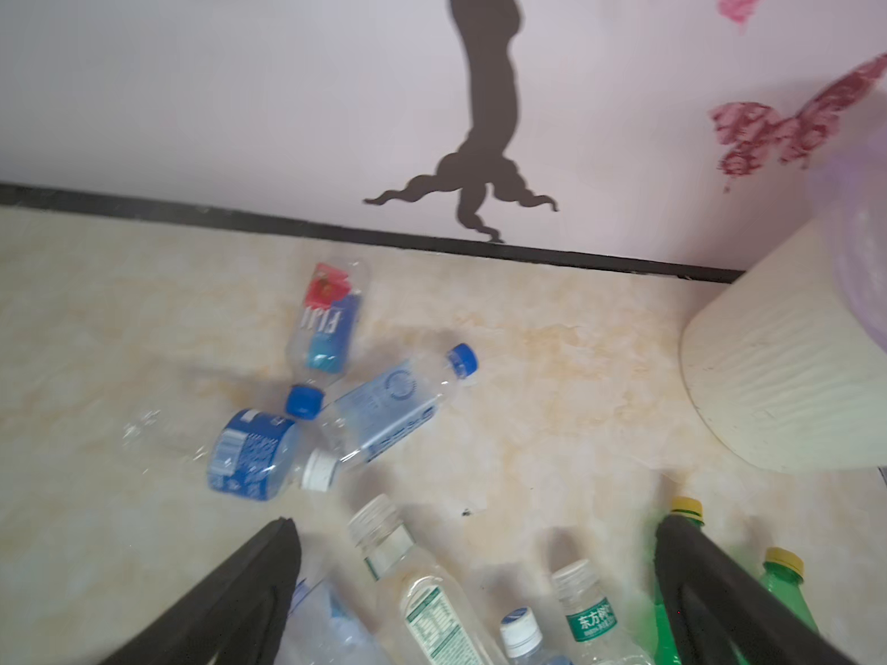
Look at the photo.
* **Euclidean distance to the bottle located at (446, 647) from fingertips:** 24.7 cm
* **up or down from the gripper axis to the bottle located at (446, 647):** down
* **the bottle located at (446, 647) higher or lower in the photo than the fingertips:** lower
